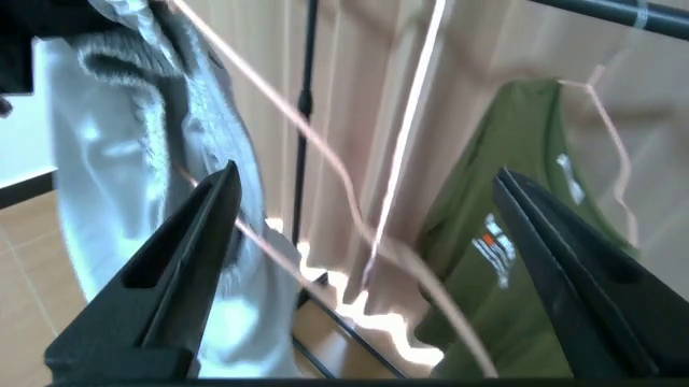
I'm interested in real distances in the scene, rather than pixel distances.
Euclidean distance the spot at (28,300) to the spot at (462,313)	1.43 m
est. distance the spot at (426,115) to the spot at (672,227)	0.42 m
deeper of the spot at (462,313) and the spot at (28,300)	the spot at (28,300)
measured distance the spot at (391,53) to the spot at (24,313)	1.43 m
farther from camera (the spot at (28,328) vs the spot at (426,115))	the spot at (28,328)
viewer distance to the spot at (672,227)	0.53 m
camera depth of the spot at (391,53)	0.67 m
